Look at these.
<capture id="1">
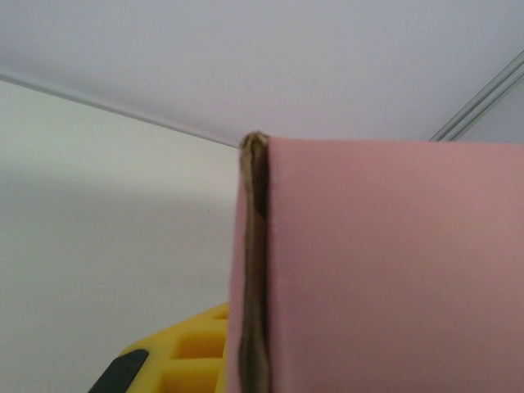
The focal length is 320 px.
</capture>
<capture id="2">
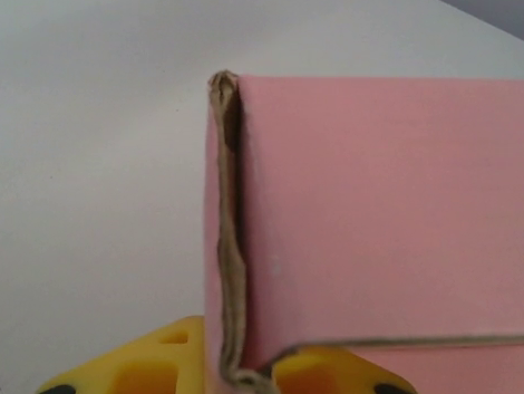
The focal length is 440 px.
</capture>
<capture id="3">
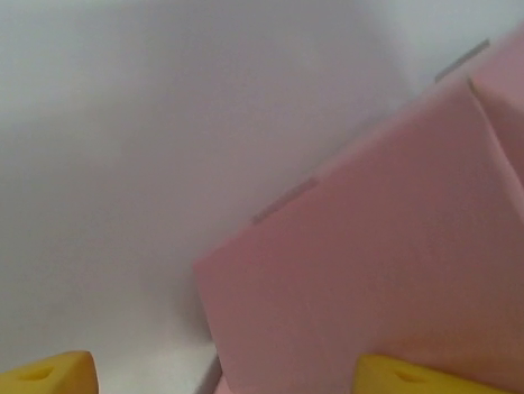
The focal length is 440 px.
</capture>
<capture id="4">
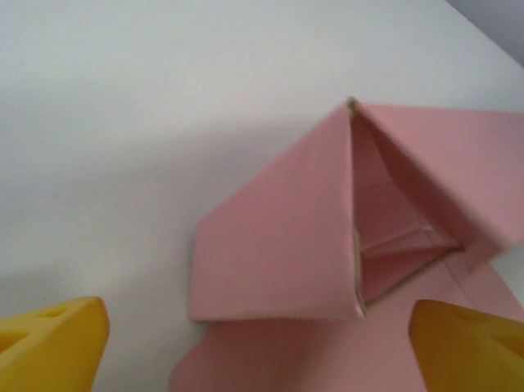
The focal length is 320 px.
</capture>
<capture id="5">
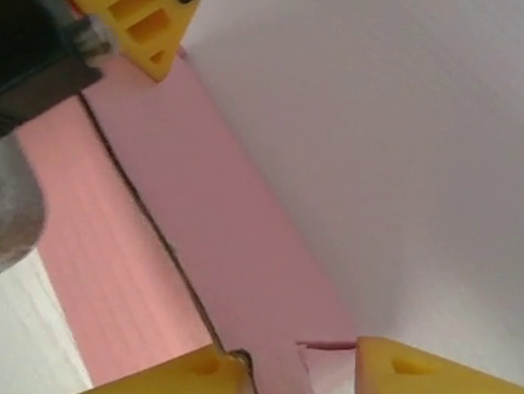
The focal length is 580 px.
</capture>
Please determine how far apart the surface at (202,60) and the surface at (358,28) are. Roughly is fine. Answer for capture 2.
19 centimetres
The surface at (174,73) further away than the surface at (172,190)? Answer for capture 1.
Yes
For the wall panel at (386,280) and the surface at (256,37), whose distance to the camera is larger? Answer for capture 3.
The surface at (256,37)
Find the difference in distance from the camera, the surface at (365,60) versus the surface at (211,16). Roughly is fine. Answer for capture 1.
12 centimetres
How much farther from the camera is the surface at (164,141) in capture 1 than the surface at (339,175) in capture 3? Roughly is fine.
40 centimetres
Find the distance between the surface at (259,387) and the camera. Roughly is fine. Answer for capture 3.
13 centimetres
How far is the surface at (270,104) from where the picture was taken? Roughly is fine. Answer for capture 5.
24 centimetres
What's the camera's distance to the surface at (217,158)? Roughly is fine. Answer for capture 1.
55 centimetres
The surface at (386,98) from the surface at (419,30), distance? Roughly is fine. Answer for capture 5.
3 centimetres
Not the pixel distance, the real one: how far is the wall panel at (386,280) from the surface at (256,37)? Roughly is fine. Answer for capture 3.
17 centimetres
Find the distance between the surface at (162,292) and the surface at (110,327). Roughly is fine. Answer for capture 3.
2 centimetres
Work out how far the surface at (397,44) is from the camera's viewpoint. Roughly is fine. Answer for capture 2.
41 centimetres
